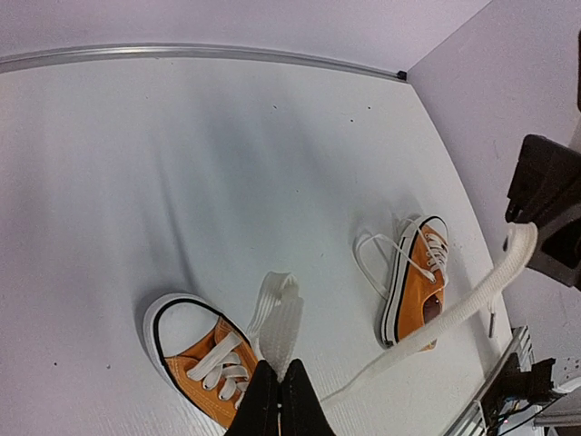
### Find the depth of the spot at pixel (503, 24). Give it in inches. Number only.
19.7

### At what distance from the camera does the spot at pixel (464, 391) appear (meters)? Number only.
0.436

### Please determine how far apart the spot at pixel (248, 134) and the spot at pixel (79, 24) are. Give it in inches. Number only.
11.6

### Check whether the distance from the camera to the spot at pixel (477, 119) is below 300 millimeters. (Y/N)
N

